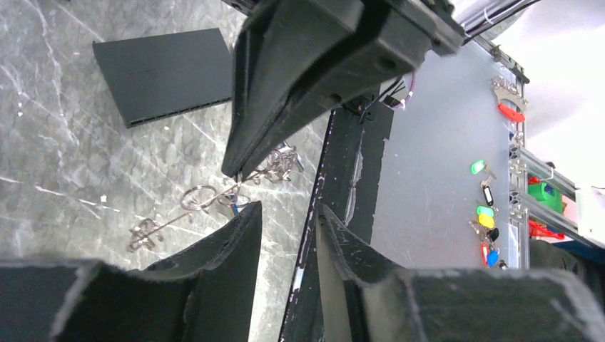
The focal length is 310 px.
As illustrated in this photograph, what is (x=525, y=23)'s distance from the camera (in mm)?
837

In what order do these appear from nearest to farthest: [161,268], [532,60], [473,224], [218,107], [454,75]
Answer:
1. [161,268]
2. [218,107]
3. [473,224]
4. [454,75]
5. [532,60]

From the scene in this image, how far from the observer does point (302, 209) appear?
461 mm

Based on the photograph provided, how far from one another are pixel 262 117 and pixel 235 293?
0.270 ft

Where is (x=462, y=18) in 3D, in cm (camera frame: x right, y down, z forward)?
(38.4, -36.9, 72.6)

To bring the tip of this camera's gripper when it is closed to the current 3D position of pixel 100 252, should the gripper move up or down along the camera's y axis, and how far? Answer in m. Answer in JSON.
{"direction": "down", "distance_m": 0.070}

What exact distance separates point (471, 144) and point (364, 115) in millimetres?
309

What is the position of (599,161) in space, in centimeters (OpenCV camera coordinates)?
(143.4, -5.6, 146.7)

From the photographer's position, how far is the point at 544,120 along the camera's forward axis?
135.5cm

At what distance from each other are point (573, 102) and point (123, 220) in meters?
1.596

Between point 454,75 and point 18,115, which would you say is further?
point 454,75

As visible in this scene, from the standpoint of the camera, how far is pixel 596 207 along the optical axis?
2.694ft

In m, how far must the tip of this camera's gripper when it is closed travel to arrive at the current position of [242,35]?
0.094

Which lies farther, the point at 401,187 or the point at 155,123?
the point at 401,187

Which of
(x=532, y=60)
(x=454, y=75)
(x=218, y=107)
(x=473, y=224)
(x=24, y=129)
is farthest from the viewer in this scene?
(x=532, y=60)

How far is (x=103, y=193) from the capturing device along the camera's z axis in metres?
0.346

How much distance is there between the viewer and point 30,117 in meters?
0.330

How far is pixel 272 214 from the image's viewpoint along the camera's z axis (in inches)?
17.18

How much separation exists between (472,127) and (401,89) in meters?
0.229

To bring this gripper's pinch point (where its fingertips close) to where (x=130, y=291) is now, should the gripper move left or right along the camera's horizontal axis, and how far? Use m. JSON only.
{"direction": "left", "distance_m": 0.017}

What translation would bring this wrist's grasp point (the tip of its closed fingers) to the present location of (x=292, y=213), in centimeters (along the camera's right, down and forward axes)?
(-0.7, 4.2, 30.2)

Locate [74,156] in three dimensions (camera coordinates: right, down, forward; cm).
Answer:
(-25.4, -1.9, 34.1)

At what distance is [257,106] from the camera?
141 millimetres

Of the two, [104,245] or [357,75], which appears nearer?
[357,75]

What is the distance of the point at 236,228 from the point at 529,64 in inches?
45.66

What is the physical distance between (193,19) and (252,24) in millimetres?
362

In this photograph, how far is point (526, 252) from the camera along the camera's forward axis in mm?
709
